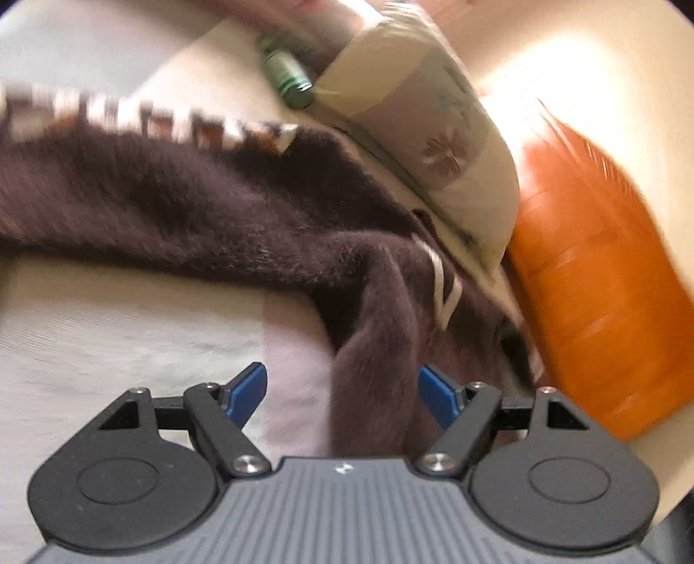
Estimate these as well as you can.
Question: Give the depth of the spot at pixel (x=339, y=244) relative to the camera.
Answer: ~278 millimetres

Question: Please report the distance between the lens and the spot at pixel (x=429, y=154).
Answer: ~567 millimetres

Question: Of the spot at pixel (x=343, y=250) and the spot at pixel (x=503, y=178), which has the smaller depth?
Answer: The spot at pixel (x=343, y=250)

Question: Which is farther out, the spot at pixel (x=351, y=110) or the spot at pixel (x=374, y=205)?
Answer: The spot at pixel (x=351, y=110)

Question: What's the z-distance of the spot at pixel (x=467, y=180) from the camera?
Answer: ~625 millimetres

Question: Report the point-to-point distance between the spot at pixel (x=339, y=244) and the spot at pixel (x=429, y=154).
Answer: ~401 millimetres

